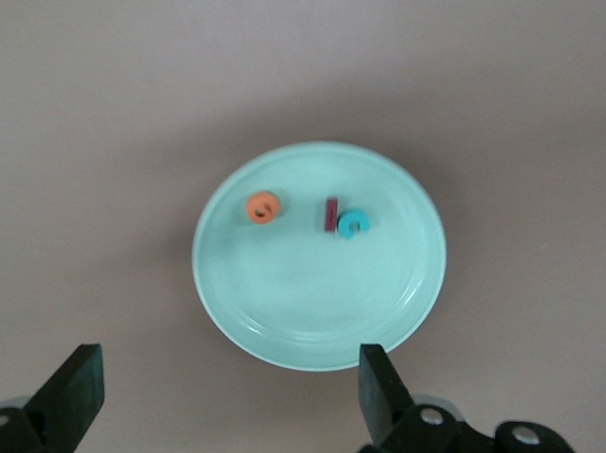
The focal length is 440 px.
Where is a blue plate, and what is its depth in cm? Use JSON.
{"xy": [297, 293], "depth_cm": 36.8}
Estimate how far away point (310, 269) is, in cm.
36.1
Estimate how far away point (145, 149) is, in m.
0.342
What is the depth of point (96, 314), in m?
0.389
